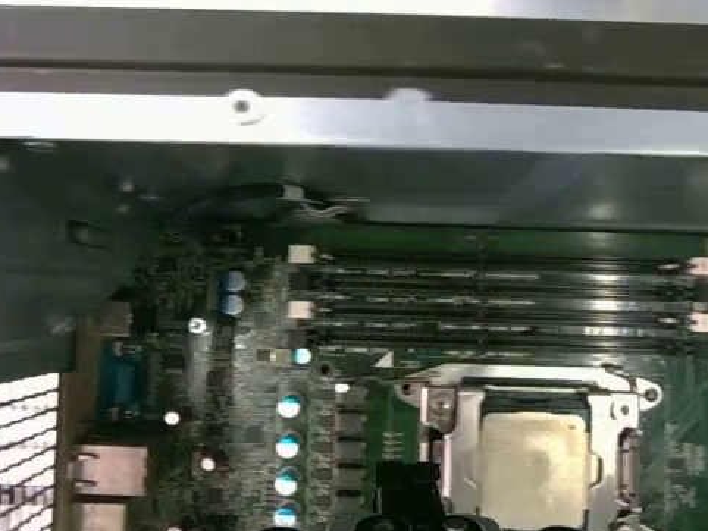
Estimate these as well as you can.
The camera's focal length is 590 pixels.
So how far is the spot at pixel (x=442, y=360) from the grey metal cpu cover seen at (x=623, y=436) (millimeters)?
Around 73mm
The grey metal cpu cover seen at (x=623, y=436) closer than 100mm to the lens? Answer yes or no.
No
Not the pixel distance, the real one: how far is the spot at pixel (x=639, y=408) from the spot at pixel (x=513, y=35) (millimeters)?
Around 186mm
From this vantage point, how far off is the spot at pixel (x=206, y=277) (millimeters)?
Around 230mm
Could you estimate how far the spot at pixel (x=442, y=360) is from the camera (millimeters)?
Around 225mm
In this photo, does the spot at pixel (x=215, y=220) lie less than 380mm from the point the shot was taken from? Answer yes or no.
Yes
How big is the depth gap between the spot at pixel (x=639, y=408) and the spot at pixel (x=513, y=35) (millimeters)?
Around 140mm
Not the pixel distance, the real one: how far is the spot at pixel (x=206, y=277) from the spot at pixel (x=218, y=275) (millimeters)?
Around 5mm
